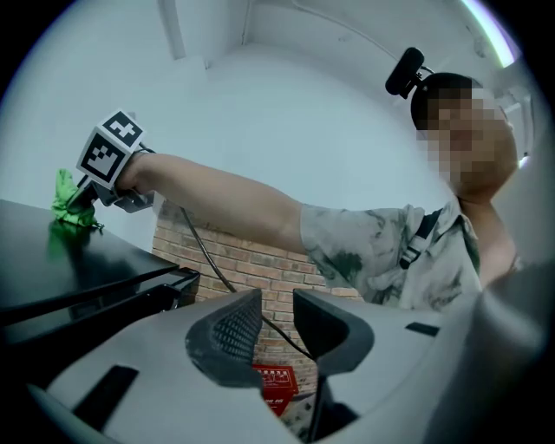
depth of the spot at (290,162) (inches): 21.9
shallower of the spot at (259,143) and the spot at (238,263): spot at (259,143)
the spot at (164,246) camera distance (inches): 21.8
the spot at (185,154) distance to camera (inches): 18.2
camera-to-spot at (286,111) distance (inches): 23.2
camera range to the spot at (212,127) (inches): 19.7
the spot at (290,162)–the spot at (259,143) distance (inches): 6.6
